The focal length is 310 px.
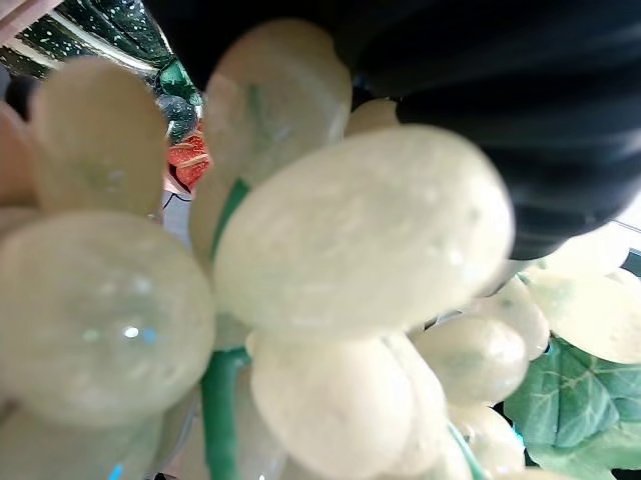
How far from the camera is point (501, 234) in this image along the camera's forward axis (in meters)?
0.061

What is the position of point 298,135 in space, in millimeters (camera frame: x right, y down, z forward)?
(-5, -24, 62)

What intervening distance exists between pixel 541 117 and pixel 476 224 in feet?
0.063

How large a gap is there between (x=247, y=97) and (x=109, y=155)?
29 millimetres

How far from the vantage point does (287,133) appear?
0.062m

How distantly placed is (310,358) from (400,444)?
25mm

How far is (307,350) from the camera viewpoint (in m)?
0.061

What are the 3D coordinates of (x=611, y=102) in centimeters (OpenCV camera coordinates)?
(3.7, -2.0, 4.0)

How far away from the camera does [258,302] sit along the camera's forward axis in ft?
0.201

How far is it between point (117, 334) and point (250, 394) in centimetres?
2.7

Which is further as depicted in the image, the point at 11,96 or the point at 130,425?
the point at 11,96

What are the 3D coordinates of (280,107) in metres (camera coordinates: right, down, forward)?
(-0.009, -0.029, 0.060)

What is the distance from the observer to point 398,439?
2.47 inches

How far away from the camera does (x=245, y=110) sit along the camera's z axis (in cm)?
6.2

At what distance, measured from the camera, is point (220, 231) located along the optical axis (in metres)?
0.065

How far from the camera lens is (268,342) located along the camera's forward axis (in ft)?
0.211

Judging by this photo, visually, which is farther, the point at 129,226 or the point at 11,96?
the point at 11,96

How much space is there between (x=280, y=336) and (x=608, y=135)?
6.1 cm

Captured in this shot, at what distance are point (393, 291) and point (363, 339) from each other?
0.037ft

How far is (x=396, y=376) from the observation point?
64 mm
